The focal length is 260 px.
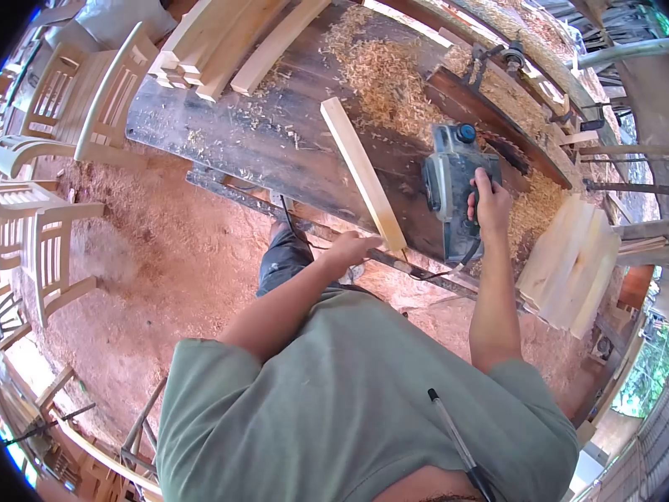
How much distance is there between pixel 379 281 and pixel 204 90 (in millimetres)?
1204

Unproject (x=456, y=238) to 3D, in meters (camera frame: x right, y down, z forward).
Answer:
(0.275, -0.030, 0.535)

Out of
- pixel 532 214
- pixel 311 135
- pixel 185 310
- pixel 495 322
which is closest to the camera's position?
pixel 495 322

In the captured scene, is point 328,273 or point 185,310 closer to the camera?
point 328,273

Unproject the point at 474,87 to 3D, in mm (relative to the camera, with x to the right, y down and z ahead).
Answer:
(395, -477, 548)

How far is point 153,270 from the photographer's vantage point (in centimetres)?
121.2

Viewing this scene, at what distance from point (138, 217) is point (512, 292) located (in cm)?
166.1

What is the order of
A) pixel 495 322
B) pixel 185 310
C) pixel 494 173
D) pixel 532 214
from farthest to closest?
pixel 185 310
pixel 532 214
pixel 494 173
pixel 495 322

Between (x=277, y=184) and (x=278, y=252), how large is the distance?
0.176 m

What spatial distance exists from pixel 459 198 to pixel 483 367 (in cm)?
34.2

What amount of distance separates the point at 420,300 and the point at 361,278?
0.380 m

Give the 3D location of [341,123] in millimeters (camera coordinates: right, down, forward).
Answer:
(12, -274, 503)

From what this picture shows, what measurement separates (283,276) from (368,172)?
0.293m

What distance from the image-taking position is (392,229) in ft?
1.837

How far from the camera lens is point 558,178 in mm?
560

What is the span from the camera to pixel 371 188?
53.6 centimetres

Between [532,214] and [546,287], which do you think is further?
[532,214]

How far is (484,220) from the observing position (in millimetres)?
405

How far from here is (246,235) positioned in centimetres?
127.1

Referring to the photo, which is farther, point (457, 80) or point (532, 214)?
point (532, 214)

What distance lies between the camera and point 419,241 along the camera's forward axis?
62.4 centimetres

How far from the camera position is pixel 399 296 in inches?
54.93

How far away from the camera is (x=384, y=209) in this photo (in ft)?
1.801
